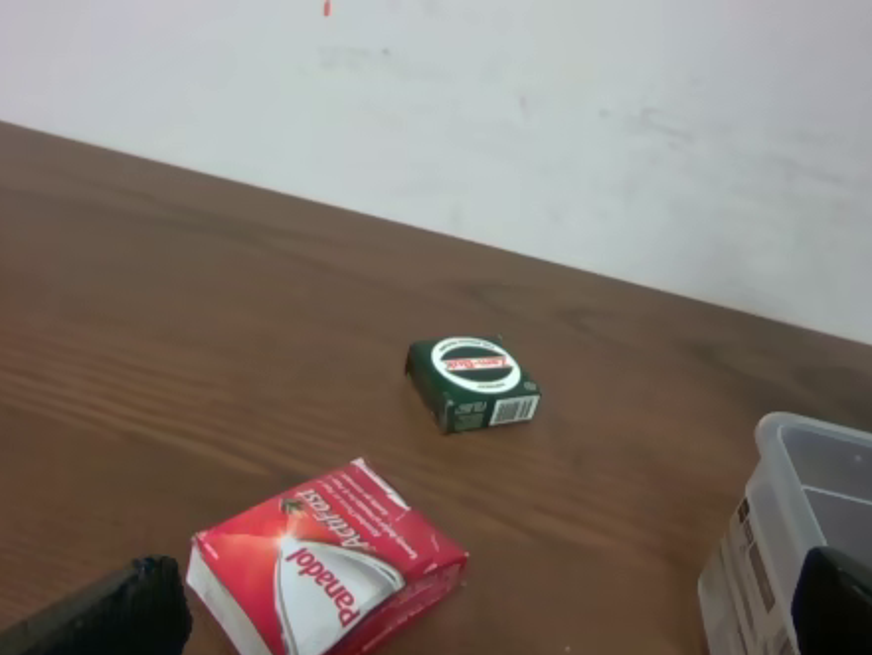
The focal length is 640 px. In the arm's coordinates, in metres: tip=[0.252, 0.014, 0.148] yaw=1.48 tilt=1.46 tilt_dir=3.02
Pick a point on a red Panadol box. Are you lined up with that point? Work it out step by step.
Red Panadol box: pixel (327, 564)
Where the gripper would land if lowered straight down: below the picture
Offset right in the picture ≈ -0.025 m
Offset up in the picture ≈ 0.099 m
Picture right, in the arm's axes = (cos(yaw), sin(yaw)) = (cos(1.48), sin(1.48)) = (0.091, 0.996)
Picture up, in the arm's axes = (-sin(yaw), cos(yaw)) = (-0.996, 0.091)
Move = offset right × picture right + offset up × picture up = -0.025 × (0.091, 0.996) + 0.099 × (-0.996, 0.091) = (-0.101, -0.016) m
Target = tip + move = (0.252, 0.014) + (-0.101, -0.016) = (0.151, -0.002) m
Distance to move = √((-0.101)² + (-0.016)²) = 0.102 m
Lined up (within 0.02 m)? 0.102 ≥ 0.02, so no
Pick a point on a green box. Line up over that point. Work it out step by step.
Green box: pixel (477, 388)
Where the gripper would land if lowered straight down: below the picture
Offset right in the picture ≈ 0.035 m
Offset up in the picture ≈ 0.243 m
Picture right, in the arm's axes = (cos(yaw), sin(yaw)) = (cos(1.48), sin(1.48)) = (0.091, 0.996)
Picture up, in the arm's axes = (-sin(yaw), cos(yaw)) = (-0.996, 0.091)
Move = offset right × picture right + offset up × picture up = 0.035 × (0.091, 0.996) + 0.243 × (-0.996, 0.091) = (-0.239, 0.057) m
Target = tip + move = (0.252, 0.014) + (-0.239, 0.057) = (0.013, 0.071) m
Distance to move = √((-0.239)² + 0.057²) = 0.246 m
Lined up before moving (within 0.02 m)? 0.246 ≥ 0.02, so no
